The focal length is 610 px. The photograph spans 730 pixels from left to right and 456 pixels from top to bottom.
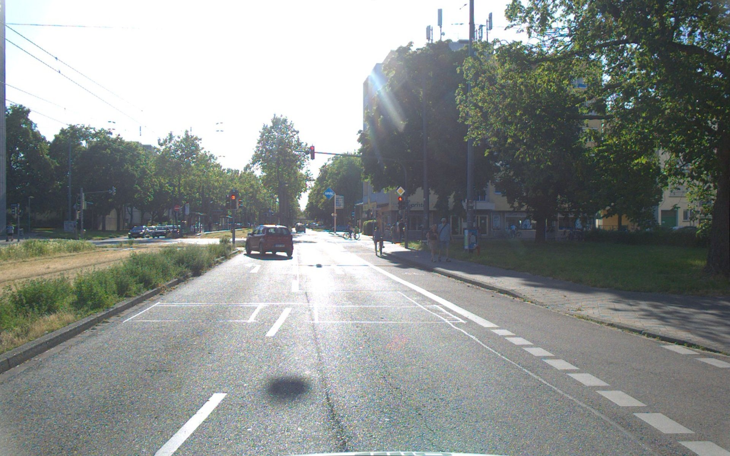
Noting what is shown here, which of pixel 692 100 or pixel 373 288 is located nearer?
pixel 692 100

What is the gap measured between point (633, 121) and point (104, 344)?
15.2 metres

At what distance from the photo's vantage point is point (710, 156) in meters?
14.2

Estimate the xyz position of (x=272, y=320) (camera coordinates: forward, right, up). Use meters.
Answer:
(9.62, -1.55, -1.44)

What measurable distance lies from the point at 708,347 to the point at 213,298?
8.81 metres

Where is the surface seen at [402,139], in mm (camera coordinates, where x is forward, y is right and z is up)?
(42241, 2190, 5577)

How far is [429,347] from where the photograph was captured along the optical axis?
760 centimetres

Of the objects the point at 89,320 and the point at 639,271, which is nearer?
the point at 89,320

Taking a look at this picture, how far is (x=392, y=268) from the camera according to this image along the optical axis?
75.5ft

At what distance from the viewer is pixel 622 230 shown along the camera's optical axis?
1727 inches

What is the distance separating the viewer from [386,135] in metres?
41.0

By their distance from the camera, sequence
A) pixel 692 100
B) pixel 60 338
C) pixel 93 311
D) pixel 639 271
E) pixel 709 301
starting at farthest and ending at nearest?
pixel 639 271 → pixel 692 100 → pixel 709 301 → pixel 93 311 → pixel 60 338

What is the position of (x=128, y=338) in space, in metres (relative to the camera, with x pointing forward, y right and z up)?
(8.01, -3.16, -1.42)

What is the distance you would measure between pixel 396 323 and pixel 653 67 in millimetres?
7067

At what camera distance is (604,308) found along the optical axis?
11.2 metres

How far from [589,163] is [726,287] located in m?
7.48

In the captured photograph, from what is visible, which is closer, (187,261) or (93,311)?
(93,311)

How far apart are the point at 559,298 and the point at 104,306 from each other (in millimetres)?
8853

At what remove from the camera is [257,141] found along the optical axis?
76.7 m

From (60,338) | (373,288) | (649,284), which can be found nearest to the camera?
(60,338)

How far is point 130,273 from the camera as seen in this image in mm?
13716

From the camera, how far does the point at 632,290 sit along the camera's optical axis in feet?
43.8

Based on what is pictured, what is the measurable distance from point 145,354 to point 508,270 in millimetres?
14597
